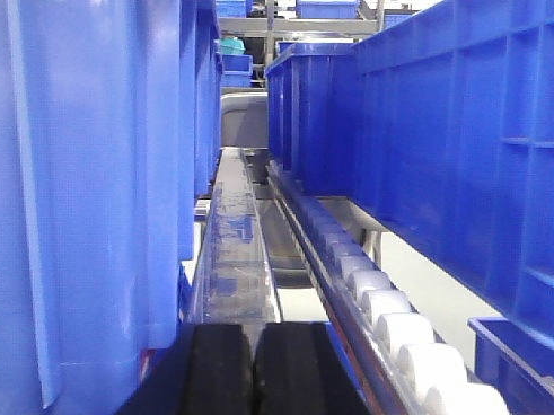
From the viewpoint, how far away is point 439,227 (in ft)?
1.246

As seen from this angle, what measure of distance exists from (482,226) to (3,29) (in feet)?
0.826

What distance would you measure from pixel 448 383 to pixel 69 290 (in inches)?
6.50

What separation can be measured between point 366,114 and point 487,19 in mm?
257

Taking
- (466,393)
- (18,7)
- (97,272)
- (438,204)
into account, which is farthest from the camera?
(438,204)

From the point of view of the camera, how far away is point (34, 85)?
0.171 m

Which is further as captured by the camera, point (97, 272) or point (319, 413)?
point (97, 272)

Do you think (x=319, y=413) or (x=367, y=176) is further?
(x=367, y=176)

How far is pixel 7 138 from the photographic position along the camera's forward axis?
172 mm

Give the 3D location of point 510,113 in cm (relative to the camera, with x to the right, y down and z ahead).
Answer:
(11.0, -4.5, 27.2)

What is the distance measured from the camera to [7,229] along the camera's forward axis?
179 mm

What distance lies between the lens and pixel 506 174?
27.7 cm

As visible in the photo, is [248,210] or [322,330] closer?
[322,330]

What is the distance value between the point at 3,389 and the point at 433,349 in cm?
18.1

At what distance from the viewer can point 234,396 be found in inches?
3.30

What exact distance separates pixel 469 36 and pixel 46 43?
0.793 feet

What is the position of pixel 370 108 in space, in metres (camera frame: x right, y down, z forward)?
(0.089, -0.095, 0.539)

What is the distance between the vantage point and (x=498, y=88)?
28.5 centimetres

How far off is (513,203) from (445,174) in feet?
0.331

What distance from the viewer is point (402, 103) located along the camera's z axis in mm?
452

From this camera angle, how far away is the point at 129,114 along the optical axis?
19.0cm

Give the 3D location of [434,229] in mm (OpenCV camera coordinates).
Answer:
(107, 15, 386)

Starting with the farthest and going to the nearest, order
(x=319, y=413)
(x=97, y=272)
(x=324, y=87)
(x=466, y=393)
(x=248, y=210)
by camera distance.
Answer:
(x=324, y=87) → (x=248, y=210) → (x=466, y=393) → (x=97, y=272) → (x=319, y=413)
